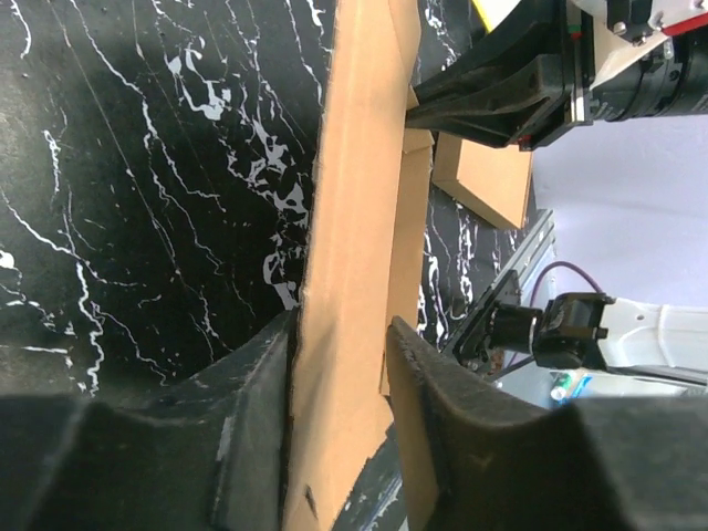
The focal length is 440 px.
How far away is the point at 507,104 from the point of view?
0.25m

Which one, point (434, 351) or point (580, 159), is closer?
point (434, 351)

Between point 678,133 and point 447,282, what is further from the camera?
point 678,133

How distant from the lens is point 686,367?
0.44 m

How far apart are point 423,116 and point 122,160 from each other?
0.639ft

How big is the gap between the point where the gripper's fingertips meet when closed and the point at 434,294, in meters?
0.34

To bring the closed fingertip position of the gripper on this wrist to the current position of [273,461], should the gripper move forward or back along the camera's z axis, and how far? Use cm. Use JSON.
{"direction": "back", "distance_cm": 5.6}

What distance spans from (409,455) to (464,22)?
52.2cm

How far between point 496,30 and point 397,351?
231 millimetres

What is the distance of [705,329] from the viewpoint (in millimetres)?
422

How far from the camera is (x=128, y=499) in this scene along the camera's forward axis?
4.0 cm

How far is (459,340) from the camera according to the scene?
1.753 ft

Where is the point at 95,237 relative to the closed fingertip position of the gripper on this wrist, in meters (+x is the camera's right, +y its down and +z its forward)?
(-0.122, -0.034, 0.064)

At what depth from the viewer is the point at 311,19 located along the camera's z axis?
311mm

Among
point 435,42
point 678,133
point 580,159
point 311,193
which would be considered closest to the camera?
point 311,193

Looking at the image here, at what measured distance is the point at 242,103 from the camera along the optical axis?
27.2 centimetres

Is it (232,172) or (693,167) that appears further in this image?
(693,167)

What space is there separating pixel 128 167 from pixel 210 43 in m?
0.09

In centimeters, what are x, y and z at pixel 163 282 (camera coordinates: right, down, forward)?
(-10.2, 0.8, 24.1)

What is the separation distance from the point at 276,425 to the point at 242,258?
0.641ft

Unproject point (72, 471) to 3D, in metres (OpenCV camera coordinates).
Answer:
(-0.020, 0.015, 0.032)

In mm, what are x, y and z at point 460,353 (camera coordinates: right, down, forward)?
(139, 103, 526)

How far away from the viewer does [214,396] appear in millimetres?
77

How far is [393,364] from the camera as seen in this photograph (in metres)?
0.11

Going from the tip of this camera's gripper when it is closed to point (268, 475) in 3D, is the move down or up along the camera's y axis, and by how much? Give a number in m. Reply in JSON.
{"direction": "down", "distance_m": 0.023}

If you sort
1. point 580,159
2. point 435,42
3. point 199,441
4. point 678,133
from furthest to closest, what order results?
point 580,159
point 678,133
point 435,42
point 199,441

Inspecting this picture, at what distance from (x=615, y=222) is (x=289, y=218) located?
63.3 cm
